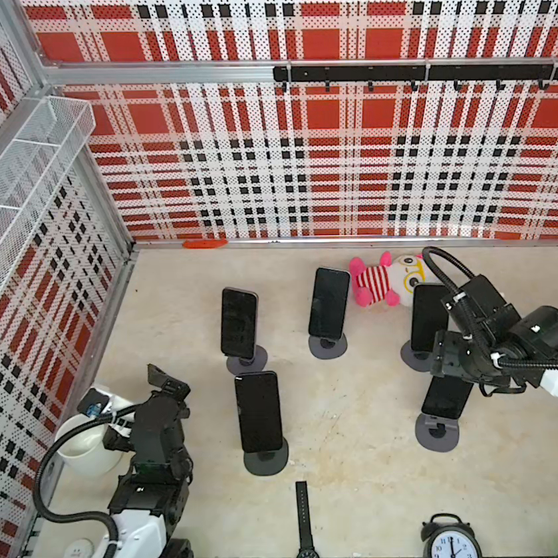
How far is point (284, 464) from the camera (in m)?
0.880
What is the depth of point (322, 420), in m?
0.936
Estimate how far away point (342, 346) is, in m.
1.037
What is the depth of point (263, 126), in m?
1.029
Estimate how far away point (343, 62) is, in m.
0.912
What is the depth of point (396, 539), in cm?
80.7
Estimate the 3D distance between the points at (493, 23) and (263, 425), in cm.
81.1
